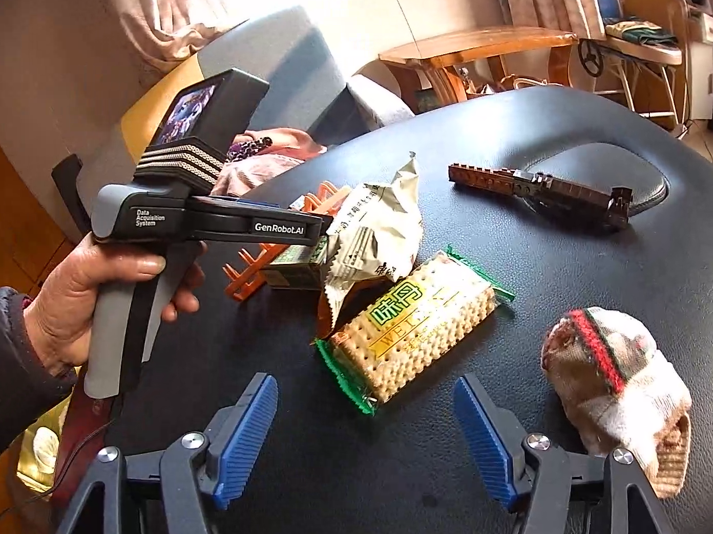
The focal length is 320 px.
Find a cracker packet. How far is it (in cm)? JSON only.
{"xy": [412, 329], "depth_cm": 16.4}
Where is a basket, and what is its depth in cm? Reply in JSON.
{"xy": [263, 268], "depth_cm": 24.4}
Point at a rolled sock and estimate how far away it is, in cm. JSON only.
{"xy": [622, 380], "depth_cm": 8.5}
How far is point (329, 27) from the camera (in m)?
0.867
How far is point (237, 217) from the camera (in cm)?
15.1
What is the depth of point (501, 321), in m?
0.168
